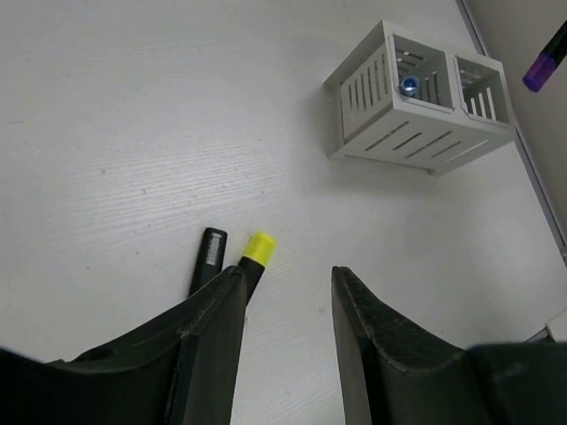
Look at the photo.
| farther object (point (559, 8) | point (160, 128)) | point (559, 8) |
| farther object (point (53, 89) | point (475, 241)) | point (475, 241) |
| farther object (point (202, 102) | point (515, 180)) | point (515, 180) |
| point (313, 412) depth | 0.431 m |
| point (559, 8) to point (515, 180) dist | 0.282 m |
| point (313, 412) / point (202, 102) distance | 0.353 m |
